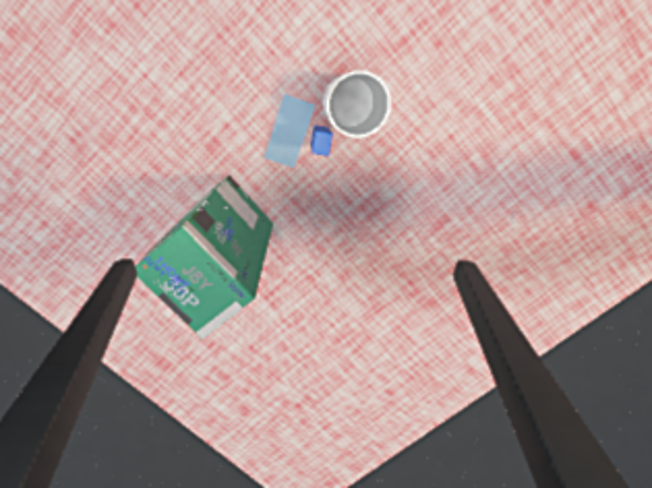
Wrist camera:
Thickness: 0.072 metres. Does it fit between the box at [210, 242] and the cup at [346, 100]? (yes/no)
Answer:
Yes
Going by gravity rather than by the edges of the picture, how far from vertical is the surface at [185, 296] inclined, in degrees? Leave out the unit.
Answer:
90
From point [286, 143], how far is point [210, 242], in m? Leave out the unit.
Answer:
0.168
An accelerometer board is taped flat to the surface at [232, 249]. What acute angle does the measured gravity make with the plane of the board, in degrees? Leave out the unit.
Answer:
0
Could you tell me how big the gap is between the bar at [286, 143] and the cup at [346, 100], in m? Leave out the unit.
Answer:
0.008
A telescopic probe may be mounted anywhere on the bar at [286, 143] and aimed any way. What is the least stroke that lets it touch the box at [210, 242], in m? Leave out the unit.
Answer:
0.039
